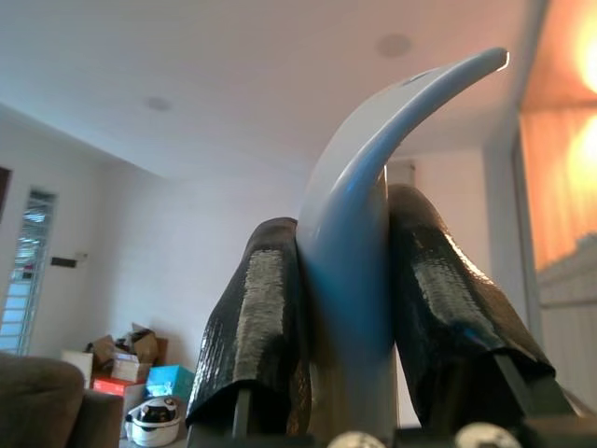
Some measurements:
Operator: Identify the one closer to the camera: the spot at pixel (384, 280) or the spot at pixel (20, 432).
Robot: spot at pixel (384, 280)
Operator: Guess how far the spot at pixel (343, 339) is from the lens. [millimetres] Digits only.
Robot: 77
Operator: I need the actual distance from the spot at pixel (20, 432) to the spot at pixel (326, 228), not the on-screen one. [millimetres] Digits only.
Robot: 1022
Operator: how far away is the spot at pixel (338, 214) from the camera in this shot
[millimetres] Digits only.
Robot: 69
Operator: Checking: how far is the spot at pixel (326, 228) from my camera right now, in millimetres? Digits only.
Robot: 70
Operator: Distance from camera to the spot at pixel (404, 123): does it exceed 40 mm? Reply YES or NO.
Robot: YES
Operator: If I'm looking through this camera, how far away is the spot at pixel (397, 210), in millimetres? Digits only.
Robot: 78
